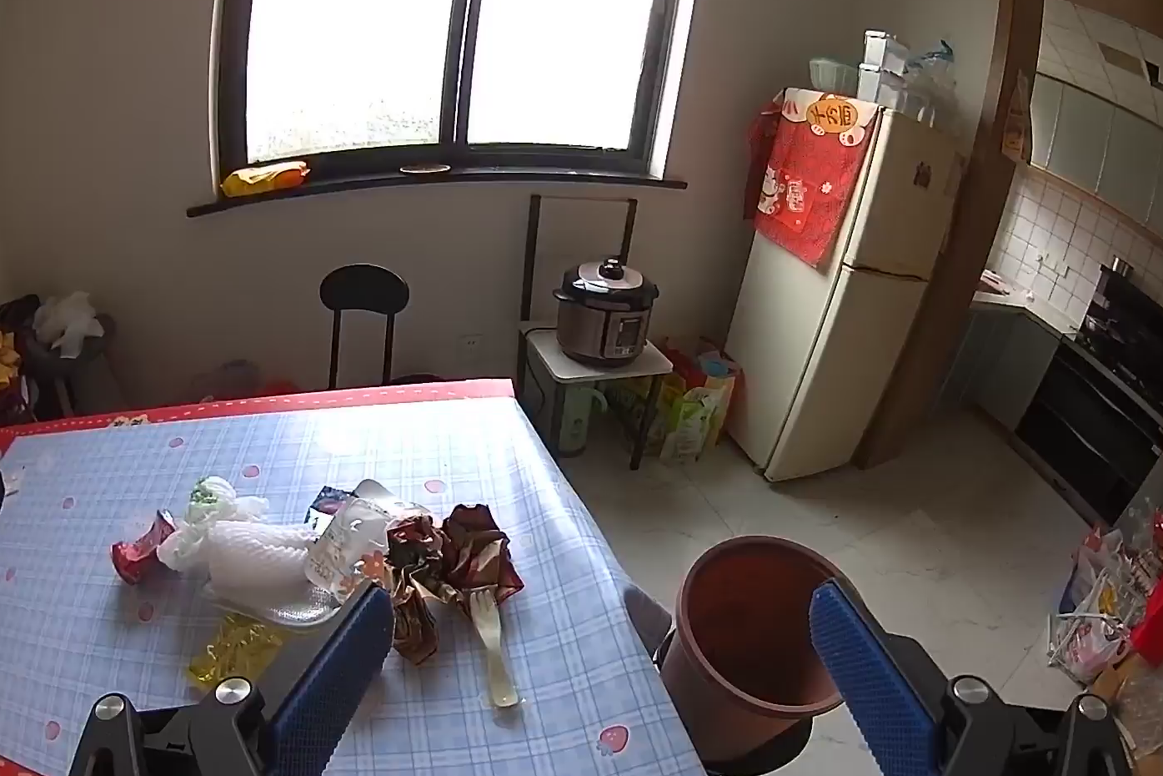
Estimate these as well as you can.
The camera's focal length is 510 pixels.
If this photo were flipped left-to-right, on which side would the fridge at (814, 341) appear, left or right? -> left
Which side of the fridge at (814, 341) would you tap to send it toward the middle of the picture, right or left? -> right
